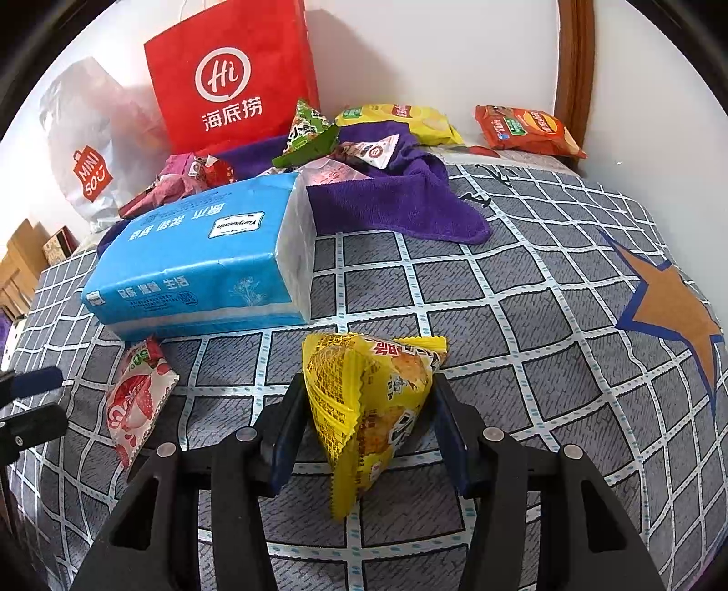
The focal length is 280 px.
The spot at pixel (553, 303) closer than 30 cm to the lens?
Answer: Yes
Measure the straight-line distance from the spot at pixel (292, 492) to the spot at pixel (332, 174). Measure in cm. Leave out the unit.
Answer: 23
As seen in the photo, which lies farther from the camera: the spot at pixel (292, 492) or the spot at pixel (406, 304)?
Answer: spot at pixel (406, 304)
